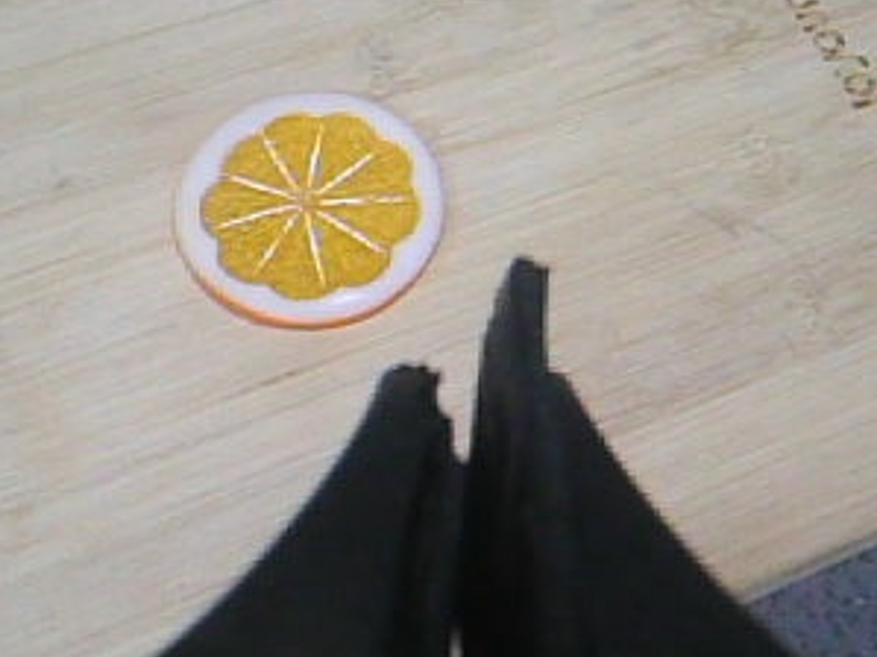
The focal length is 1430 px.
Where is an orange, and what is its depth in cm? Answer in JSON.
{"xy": [306, 209], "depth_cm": 30.8}
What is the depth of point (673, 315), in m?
0.304
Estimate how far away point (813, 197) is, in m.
0.322
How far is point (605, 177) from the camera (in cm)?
32.2
